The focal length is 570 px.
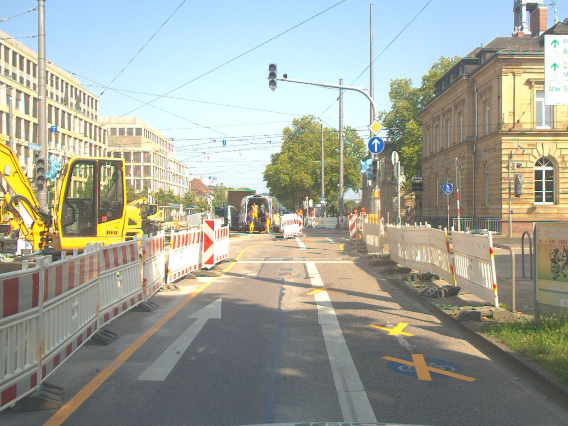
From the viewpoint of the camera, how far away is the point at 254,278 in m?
12.8

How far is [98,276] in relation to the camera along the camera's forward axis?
21.7 ft

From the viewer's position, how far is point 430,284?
35.8 ft

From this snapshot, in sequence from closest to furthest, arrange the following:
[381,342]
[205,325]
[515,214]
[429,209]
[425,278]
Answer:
[381,342] → [205,325] → [425,278] → [515,214] → [429,209]

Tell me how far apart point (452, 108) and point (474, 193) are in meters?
7.30

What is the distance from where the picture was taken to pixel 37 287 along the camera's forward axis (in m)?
4.46

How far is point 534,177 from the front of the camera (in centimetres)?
3942

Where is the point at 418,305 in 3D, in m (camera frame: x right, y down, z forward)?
(2.17, 1.42, 9.15)

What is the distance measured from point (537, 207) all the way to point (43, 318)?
112 feet

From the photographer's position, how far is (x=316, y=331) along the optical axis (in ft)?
23.9

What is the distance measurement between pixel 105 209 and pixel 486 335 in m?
8.54

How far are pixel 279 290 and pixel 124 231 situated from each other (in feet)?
12.8

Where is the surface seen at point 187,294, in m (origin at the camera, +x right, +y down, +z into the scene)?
(-1.72, 1.39, 10.34)

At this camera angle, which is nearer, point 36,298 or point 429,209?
point 36,298

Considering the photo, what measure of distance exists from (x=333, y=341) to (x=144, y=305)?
331cm

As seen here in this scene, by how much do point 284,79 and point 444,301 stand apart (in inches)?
537

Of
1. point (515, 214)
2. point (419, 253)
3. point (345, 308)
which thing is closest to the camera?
point (345, 308)

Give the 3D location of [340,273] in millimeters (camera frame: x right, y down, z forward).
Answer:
(1384, 1392, 13904)

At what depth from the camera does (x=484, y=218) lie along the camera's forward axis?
34.0m

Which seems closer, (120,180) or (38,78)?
(120,180)

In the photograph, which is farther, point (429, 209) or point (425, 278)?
point (429, 209)

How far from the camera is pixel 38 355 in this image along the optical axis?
14.9ft

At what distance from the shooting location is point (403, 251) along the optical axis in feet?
47.7
